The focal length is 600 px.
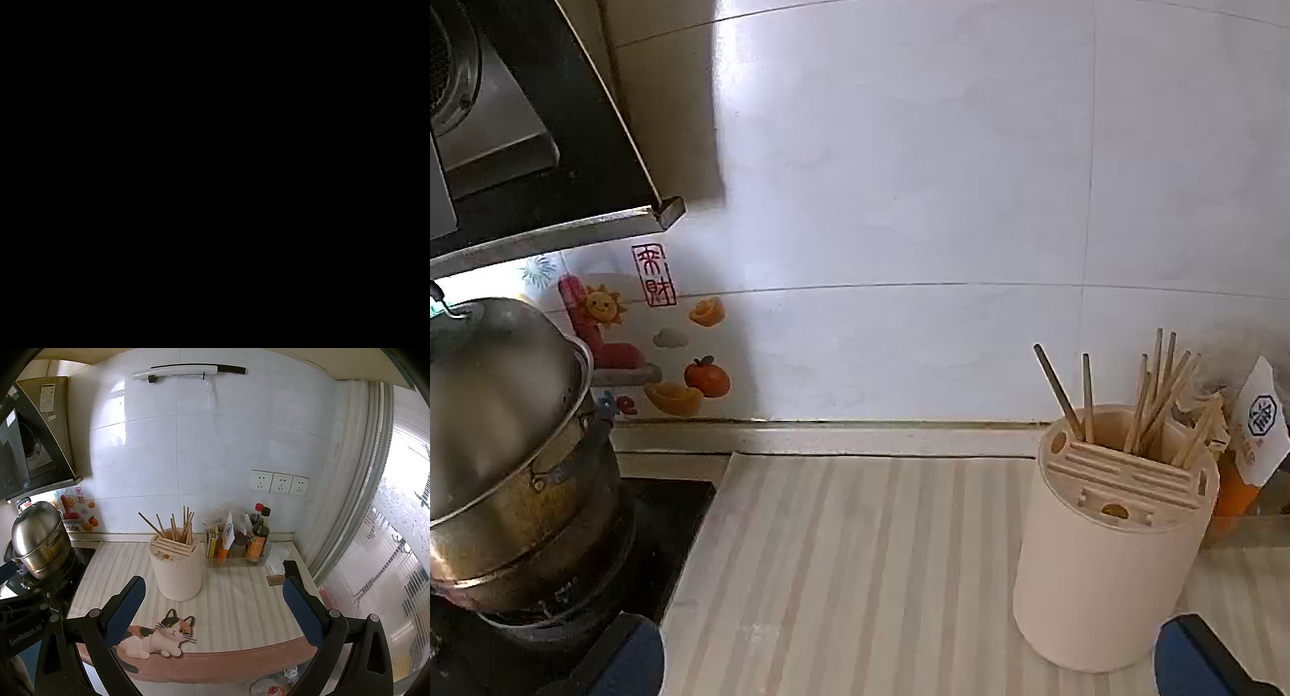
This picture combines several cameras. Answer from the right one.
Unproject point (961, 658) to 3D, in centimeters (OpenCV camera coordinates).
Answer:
(9.2, 28.4, 49.2)

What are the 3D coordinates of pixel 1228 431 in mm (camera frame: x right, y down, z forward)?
(386, 76, 538)

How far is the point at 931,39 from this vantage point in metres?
0.473

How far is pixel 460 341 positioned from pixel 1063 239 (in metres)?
0.567

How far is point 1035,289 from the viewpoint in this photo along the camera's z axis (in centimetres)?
59.5

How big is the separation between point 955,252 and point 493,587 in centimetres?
55.2

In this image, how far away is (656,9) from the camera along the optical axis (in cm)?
48.4

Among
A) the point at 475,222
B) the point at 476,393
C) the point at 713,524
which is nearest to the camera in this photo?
the point at 476,393

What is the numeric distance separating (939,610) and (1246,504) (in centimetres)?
33.2

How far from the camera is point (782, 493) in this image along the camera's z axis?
2.313ft

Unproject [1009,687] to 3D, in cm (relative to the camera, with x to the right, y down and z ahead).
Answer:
(13.2, 30.1, 45.9)

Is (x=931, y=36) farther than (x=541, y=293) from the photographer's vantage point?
No

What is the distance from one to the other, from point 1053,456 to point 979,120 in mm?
303

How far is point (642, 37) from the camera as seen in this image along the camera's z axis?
0.502m

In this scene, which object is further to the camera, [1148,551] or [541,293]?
[541,293]

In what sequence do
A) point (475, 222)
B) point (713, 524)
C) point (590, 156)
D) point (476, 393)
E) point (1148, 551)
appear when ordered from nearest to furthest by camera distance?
1. point (1148, 551)
2. point (476, 393)
3. point (590, 156)
4. point (475, 222)
5. point (713, 524)

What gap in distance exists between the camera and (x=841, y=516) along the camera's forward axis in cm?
66.3

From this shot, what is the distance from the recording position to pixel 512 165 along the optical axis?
1.638ft

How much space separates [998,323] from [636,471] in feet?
1.682

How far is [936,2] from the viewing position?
1.486 ft

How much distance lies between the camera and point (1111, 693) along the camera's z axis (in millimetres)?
434

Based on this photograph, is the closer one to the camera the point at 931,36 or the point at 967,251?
the point at 931,36

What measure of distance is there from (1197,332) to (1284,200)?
0.180m
